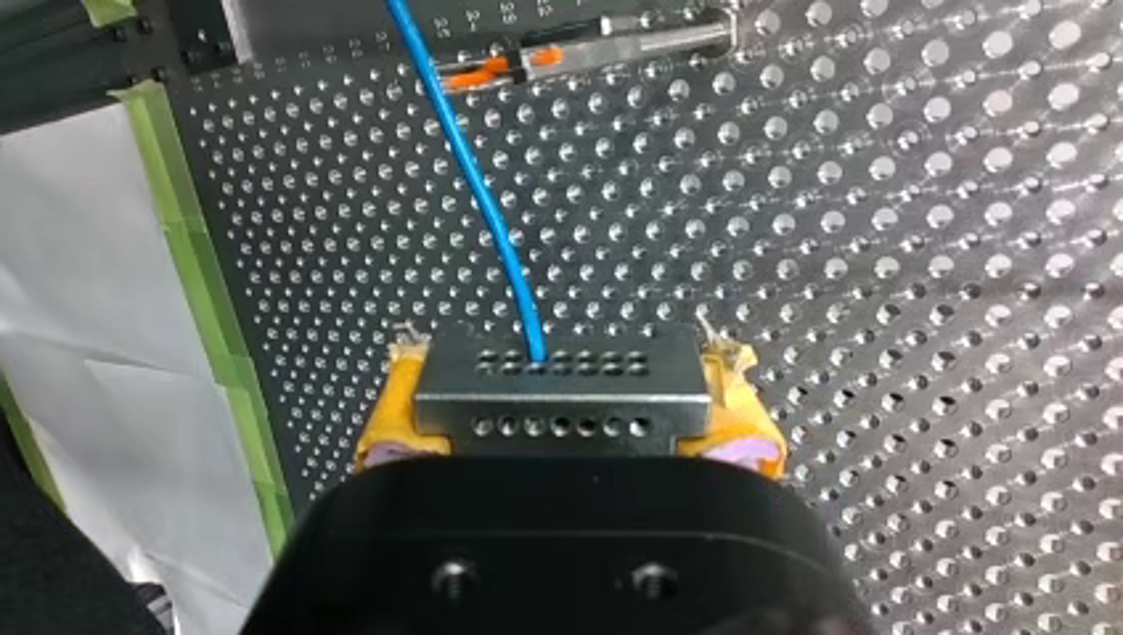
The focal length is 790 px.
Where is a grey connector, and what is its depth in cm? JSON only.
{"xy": [557, 384], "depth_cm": 11.5}
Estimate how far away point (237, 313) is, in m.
0.565
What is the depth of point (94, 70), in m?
0.551
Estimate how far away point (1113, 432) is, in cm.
30.4
